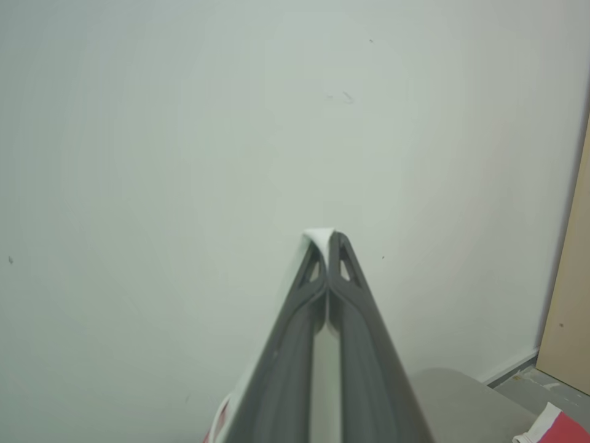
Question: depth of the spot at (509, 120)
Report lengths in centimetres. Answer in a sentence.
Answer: The distance from the camera to the spot at (509, 120) is 70.4 centimetres.

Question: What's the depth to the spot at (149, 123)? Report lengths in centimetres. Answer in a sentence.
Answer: Measured from the camera, the spot at (149, 123) is 39.3 centimetres away.

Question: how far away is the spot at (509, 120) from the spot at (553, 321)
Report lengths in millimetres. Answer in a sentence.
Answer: The actual distance between the spot at (553, 321) and the spot at (509, 120) is close to 784 millimetres.

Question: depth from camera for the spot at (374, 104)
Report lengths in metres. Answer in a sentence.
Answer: The distance from the camera to the spot at (374, 104) is 0.529 metres.

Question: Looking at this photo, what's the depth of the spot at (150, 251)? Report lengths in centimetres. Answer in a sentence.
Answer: Measured from the camera, the spot at (150, 251) is 41.5 centimetres away.

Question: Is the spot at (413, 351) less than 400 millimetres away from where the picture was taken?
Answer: No.

